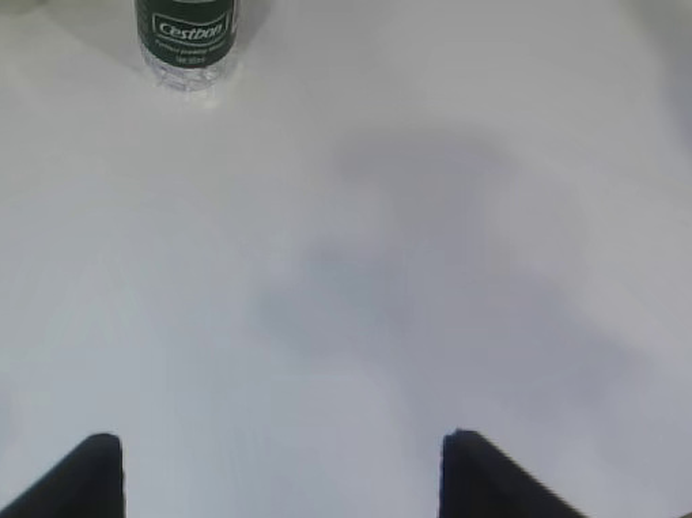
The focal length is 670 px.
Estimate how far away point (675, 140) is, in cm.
45.3
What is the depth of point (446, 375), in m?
0.383
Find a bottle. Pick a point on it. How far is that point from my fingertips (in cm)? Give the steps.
Where the fingertips would meet: pixel (283, 479), depth ≈ 12.0 cm
Bottle: pixel (186, 34), depth ≈ 37.1 cm
Ahead = object depth − fingertip depth = 37.1 − 12.0 = 25.1 cm
Right of the fingertips ≈ -4.9 cm
Down from the fingertips ≈ -18.0 cm
Straight-line distance = √(ahead² + right² + down²) = √(25.1² + (-4.9)² + (-18.0)²) = 31.3 cm
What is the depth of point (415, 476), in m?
0.363
